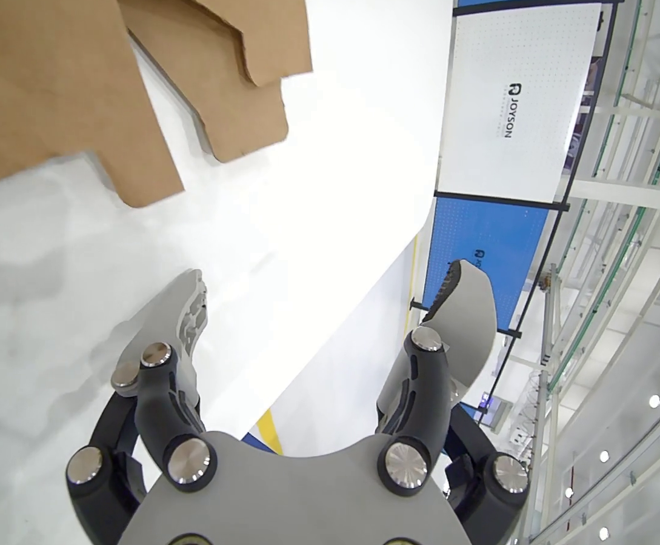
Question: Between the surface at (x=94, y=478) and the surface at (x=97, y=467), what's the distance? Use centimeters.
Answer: Approximately 0.3 centimetres.

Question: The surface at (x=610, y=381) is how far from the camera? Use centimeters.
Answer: Approximately 489.3 centimetres.

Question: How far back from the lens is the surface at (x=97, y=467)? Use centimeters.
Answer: Approximately 6.3 centimetres.

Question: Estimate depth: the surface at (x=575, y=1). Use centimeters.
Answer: Approximately 175.5 centimetres.

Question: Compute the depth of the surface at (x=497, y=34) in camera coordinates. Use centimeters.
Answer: Approximately 208.1 centimetres.

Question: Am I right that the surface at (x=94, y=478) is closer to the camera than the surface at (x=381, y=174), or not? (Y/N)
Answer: Y.

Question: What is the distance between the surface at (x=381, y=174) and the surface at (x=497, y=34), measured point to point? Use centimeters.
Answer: Approximately 275.1 centimetres.

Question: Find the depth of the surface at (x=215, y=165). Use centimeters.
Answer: Approximately 11.7 centimetres.

